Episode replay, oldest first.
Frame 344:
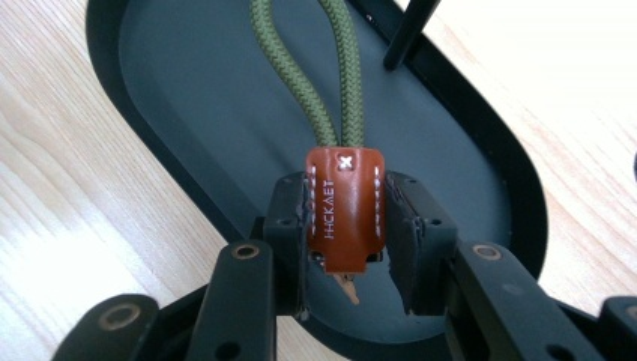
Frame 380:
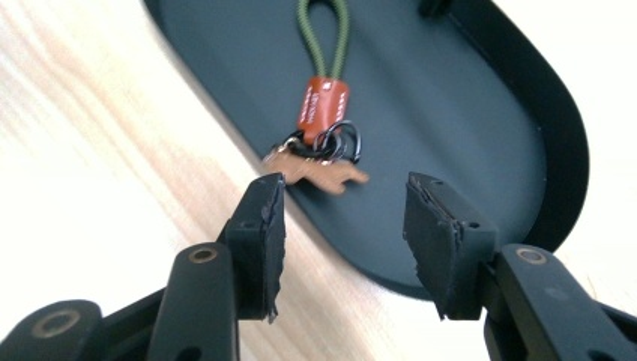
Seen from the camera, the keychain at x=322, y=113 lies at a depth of 191mm.
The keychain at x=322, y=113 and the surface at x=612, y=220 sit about 186mm from each other.
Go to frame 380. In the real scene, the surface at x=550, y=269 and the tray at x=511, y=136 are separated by 160mm, point to point.
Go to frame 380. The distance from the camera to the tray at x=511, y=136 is 199mm.
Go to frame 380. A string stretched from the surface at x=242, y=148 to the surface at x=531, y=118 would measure 178mm.
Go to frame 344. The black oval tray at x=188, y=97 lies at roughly 204mm from the camera.
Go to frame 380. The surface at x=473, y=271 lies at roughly 75mm from the camera.
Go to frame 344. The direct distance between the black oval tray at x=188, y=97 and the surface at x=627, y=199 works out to 284mm.
